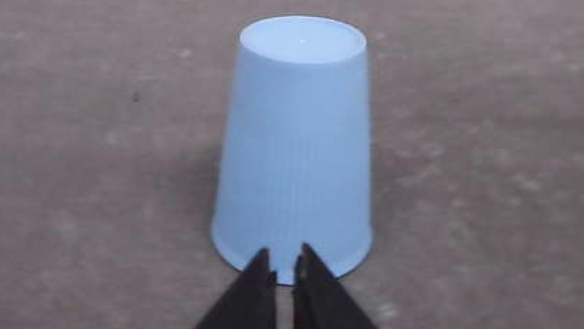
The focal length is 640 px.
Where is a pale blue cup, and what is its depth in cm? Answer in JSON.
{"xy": [296, 143], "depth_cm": 27.8}
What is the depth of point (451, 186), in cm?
38.1
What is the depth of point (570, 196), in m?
0.38
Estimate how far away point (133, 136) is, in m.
0.42
